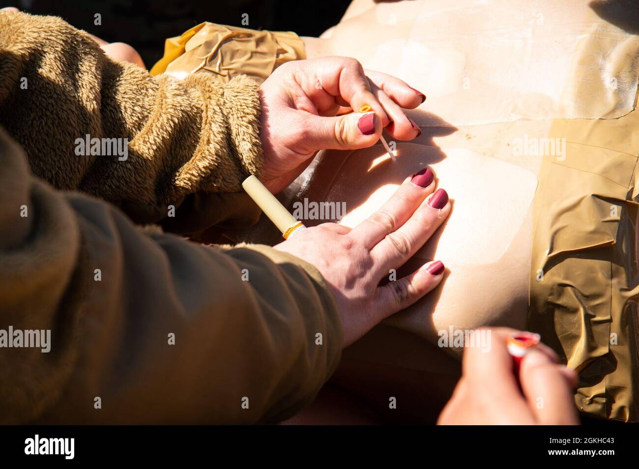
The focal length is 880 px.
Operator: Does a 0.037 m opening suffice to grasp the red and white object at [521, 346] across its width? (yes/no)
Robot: Yes.
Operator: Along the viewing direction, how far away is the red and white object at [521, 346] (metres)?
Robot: The camera sees the red and white object at [521, 346] at a depth of 0.583 m.
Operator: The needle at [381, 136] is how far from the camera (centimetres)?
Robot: The needle at [381, 136] is at a depth of 80.0 cm.
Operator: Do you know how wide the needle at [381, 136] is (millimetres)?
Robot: The true width of the needle at [381, 136] is 3 mm.
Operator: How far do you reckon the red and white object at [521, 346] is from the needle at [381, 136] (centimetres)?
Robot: Taking depth into account, the red and white object at [521, 346] and the needle at [381, 136] are 28.3 cm apart.
